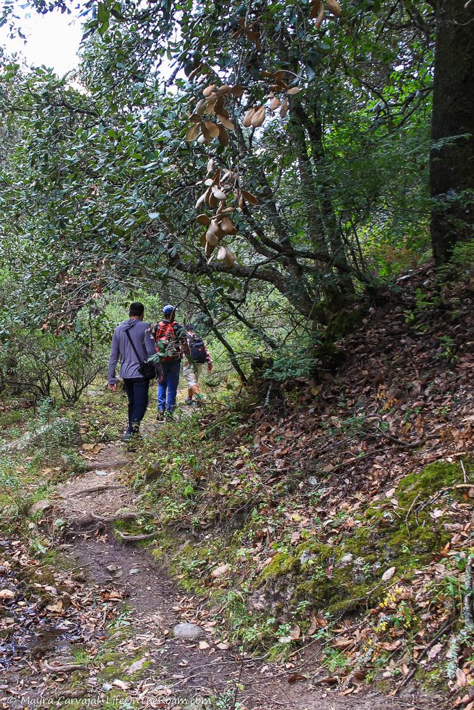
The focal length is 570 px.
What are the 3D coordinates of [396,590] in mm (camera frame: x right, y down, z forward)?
(1078, 1591, 3826)

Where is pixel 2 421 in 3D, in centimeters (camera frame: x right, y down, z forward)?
(-459, 131, 1108)

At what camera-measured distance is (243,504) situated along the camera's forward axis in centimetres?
587

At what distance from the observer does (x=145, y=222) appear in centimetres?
579

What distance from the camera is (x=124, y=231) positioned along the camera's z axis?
20.2 ft

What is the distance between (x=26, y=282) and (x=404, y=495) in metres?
6.17

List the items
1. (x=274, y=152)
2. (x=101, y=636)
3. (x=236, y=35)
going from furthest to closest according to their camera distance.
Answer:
(x=274, y=152) > (x=101, y=636) > (x=236, y=35)

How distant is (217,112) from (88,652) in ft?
14.1

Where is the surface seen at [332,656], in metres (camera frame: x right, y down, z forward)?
(0.64, 2.03, 3.80)

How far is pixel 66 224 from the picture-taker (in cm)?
713

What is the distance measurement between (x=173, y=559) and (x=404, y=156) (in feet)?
17.0

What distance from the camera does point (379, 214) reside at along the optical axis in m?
6.84

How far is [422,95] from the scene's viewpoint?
8227 mm

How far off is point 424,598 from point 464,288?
388cm

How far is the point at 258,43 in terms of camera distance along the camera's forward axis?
2.98 meters

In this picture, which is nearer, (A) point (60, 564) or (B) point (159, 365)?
(A) point (60, 564)

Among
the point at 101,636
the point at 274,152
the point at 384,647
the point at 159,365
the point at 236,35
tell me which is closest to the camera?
the point at 236,35

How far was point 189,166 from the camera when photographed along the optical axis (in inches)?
223

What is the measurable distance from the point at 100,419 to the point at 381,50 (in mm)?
7880

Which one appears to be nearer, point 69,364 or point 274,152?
point 274,152

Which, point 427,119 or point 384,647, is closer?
point 384,647

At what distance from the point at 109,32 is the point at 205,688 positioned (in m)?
7.14

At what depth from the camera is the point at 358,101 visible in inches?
318
